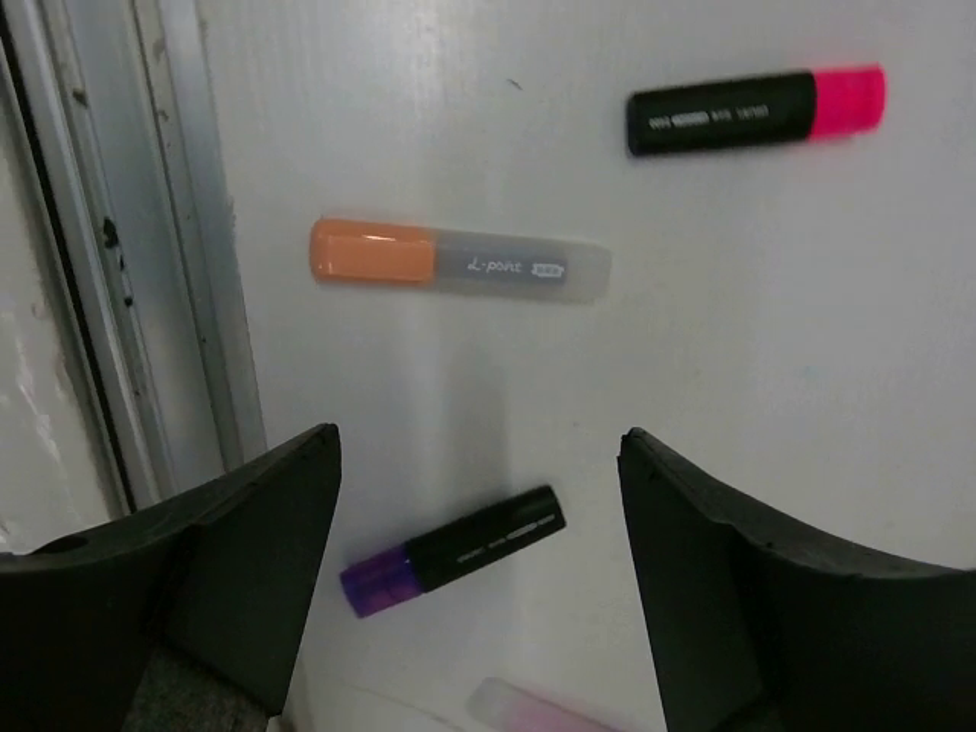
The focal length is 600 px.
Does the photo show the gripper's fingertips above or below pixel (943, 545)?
Above
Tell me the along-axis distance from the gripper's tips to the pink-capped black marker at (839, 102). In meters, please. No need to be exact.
0.15 meters
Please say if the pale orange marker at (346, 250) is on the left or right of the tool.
Left
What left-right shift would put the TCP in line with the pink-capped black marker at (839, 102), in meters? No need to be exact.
Right by 0.14 meters
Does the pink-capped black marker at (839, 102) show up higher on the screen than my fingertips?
Yes
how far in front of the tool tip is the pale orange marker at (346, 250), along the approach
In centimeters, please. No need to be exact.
9 centimeters
